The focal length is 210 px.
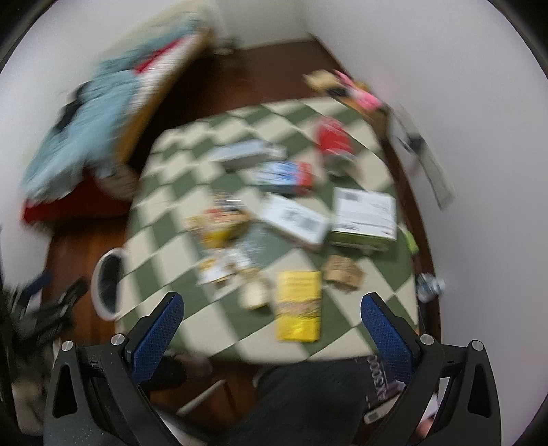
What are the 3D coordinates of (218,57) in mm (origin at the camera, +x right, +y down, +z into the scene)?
(-645, -2068, 1783)

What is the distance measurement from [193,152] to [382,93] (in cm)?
87.6

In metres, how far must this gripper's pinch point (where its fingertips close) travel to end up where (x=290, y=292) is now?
0.18

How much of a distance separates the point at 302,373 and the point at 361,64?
1.35 metres

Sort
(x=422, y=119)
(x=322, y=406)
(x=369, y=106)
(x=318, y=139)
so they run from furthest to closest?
1. (x=369, y=106)
2. (x=422, y=119)
3. (x=318, y=139)
4. (x=322, y=406)

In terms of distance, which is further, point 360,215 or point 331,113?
point 331,113

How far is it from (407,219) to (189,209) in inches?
32.10

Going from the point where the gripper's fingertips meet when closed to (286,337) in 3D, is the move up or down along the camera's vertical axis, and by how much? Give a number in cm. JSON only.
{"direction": "down", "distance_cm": 11.0}

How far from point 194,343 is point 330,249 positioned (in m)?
0.27

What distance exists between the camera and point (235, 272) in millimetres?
337

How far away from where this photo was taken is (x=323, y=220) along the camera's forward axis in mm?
305

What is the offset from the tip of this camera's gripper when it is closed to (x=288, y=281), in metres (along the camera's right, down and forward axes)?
(0.022, 0.034, 0.175)

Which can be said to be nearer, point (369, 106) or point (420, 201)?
point (420, 201)

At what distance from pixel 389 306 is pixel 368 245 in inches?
3.99

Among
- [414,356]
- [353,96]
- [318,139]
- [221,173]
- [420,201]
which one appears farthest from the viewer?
[353,96]

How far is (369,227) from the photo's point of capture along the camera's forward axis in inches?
10.37

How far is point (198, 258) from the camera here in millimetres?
359

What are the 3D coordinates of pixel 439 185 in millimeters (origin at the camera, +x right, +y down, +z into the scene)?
(535, -153, 507)

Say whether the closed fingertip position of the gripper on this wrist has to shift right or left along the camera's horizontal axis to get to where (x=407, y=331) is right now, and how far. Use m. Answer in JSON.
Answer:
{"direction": "right", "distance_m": 0.057}

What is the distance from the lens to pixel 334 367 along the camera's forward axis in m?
0.26

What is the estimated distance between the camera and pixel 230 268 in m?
0.34

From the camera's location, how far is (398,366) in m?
0.07

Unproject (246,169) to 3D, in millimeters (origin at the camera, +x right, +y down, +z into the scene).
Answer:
(-54, -127, 413)

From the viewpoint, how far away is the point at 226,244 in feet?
1.18

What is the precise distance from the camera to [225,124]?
0.49 m

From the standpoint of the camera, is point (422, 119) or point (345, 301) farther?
point (422, 119)

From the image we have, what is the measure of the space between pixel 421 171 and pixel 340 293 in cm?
62.7
